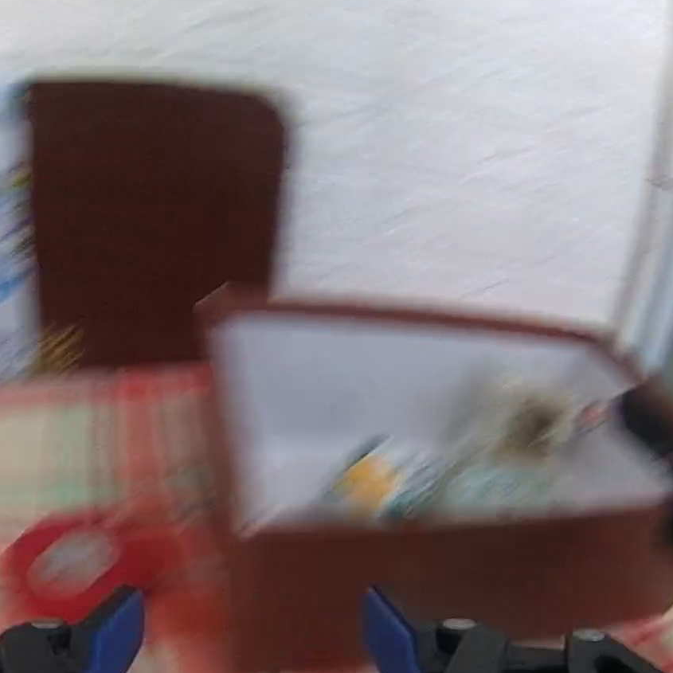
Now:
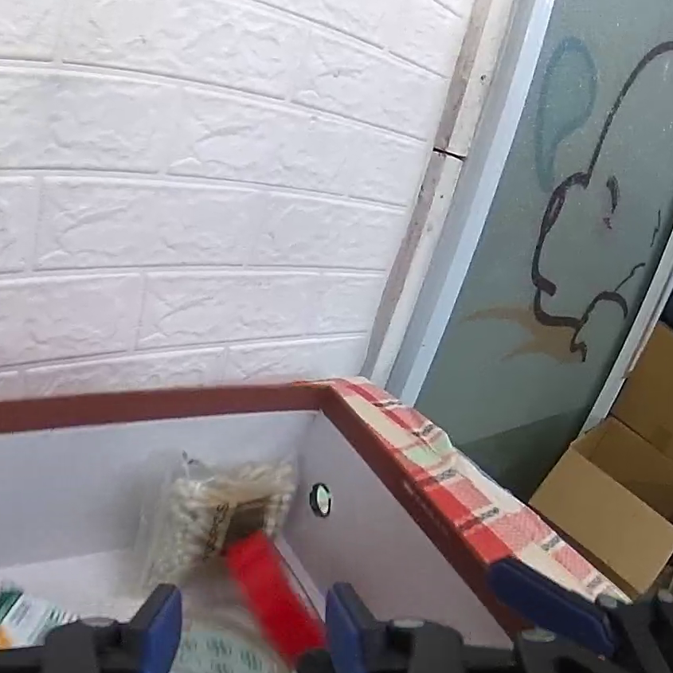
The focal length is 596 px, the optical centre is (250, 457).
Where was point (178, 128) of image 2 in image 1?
[466, 150]
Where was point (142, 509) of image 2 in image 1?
[468, 409]
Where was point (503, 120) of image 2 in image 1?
out of view
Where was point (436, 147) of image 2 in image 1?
[652, 179]
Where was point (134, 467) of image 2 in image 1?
[466, 374]
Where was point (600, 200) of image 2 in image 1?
out of view
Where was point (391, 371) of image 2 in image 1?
hidden
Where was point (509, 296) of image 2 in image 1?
out of view
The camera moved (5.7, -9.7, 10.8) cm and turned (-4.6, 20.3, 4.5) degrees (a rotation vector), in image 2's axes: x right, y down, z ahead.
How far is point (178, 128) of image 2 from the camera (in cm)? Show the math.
Match in image 1: (466, 150)
Lens distortion: too large to triangulate
Depth by eye ≈ 38.1 cm
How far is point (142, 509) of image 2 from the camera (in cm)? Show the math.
Match in image 1: (468, 409)
Lens distortion: too large to triangulate
Depth by eye ≈ 29.7 cm
